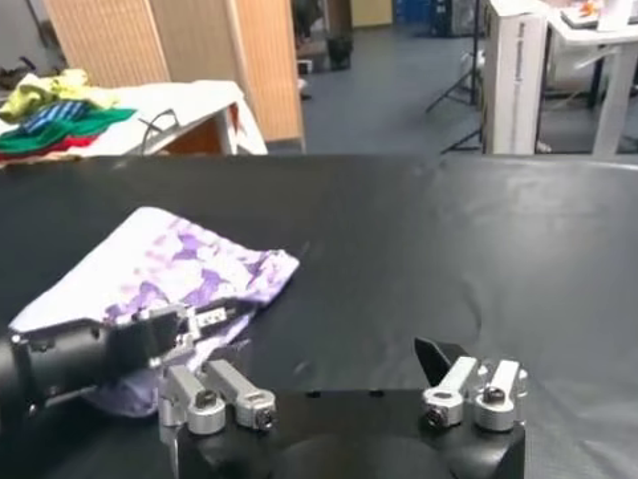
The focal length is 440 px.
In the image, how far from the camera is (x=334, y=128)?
3291 millimetres

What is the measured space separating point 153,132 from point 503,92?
926mm

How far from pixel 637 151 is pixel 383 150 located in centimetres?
131.9

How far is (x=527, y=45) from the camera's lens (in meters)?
1.13

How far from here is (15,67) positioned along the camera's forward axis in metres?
3.53

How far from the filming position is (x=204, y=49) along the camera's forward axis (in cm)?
226.6

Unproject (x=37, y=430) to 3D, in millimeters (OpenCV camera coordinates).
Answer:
(-215, 146, 326)

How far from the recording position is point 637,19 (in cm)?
115.7

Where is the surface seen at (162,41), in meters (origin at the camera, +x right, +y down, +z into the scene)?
(-0.843, -1.062, 2.340)

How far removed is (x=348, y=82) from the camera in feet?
14.46

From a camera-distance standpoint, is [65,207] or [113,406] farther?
[65,207]

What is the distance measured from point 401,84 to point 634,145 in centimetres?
224.8

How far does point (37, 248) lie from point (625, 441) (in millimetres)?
654

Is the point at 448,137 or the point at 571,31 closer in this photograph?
the point at 571,31

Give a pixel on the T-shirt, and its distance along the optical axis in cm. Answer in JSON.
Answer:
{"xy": [174, 266], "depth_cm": 41.8}

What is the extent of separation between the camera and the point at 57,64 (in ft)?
12.57

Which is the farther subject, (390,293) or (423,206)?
(423,206)

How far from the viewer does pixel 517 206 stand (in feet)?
1.63
